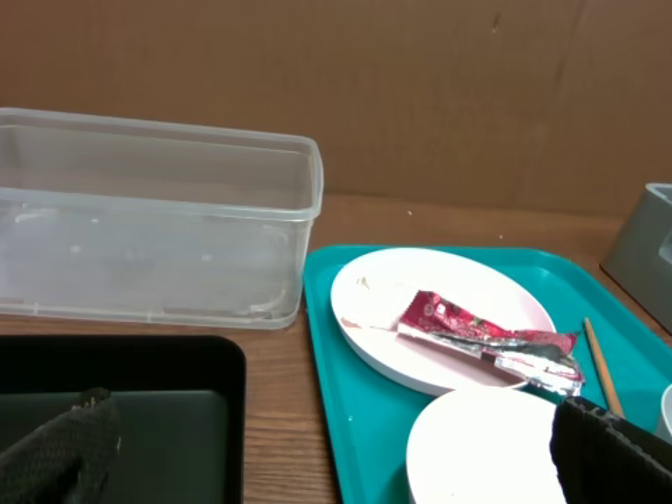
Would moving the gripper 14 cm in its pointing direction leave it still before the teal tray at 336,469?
No.
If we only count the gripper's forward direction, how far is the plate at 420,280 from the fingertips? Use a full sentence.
Along the tool axis, the plate at 420,280 sits beyond the tool tip by 30.7 cm.
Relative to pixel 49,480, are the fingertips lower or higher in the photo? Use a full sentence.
The fingertips are higher in the photo.
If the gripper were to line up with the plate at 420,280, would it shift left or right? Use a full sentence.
The plate at 420,280 lies to the gripper's right.
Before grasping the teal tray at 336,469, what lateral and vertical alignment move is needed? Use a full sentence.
Along its own axes, the gripper should go toward the teal tray at 336,469 by 0.0 cm right and 14.5 cm down.
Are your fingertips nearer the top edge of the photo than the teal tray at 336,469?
Yes.
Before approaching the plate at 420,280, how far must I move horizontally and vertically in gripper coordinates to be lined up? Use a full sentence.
The alignment correction needed for the plate at 420,280 in gripper coordinates is 7.9 cm right and 14.2 cm down.
